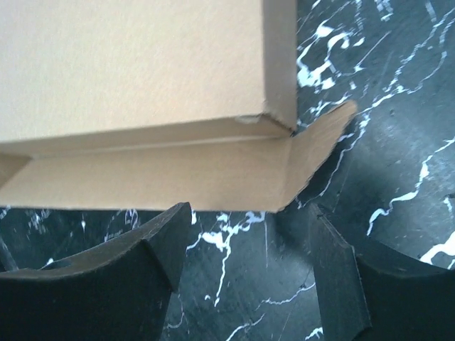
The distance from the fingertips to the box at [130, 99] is 91 mm.
